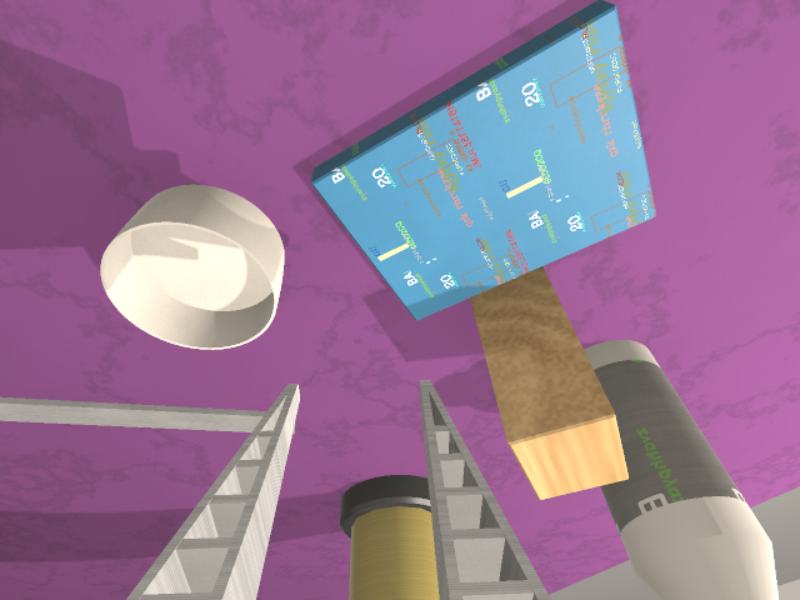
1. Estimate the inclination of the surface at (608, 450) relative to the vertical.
90°.
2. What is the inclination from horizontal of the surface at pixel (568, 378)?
90°.
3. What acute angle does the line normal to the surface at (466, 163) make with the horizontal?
90°.
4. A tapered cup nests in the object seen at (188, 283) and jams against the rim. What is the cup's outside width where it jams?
2.5 inches.
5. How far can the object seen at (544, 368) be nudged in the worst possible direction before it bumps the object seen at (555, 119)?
0.3 inches.
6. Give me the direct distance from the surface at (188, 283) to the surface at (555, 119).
6.5 inches.
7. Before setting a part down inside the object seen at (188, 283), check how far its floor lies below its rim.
0.9 inches.
